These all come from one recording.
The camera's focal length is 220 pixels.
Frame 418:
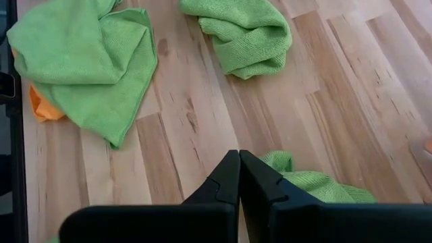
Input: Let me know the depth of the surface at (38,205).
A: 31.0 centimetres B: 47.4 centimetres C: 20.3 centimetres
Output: A
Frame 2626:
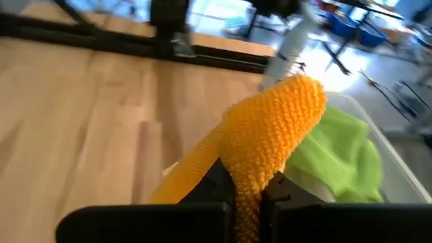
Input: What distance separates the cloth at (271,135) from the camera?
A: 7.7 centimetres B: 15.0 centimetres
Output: A
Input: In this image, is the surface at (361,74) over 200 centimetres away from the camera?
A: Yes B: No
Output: A
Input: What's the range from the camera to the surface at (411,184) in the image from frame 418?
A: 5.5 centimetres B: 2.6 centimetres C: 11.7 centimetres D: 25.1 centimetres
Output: D
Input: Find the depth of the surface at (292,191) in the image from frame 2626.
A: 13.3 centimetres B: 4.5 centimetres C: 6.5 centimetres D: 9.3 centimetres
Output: C
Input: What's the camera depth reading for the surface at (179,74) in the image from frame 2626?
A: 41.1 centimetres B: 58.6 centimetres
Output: B
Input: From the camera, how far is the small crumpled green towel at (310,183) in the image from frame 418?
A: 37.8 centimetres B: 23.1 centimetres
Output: B
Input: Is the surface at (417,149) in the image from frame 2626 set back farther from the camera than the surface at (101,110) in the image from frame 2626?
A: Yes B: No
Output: A
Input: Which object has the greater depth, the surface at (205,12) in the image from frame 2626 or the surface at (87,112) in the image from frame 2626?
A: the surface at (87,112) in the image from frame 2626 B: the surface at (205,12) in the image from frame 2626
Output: B
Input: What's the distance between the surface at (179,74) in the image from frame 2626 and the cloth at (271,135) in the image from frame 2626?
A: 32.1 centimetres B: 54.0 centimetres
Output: B
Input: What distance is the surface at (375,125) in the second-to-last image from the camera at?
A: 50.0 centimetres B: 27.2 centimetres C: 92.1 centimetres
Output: B
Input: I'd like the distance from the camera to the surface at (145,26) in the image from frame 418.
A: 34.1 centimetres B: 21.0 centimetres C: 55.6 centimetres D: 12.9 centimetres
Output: A
